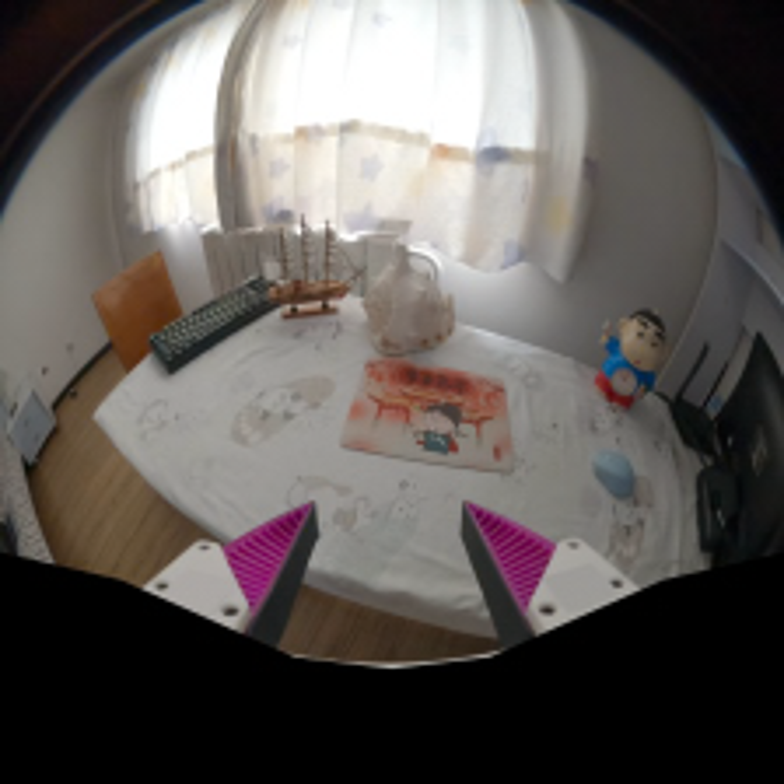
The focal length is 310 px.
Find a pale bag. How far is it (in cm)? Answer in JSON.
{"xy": [411, 302], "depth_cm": 53.0}
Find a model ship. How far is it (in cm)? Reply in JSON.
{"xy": [309, 292], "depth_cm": 61.1}
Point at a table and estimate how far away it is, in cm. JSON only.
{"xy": [246, 439], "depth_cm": 42.2}
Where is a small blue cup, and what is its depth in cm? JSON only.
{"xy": [617, 467], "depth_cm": 39.0}
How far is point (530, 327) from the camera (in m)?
0.86
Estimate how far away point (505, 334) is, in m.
0.92
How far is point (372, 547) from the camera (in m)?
0.34
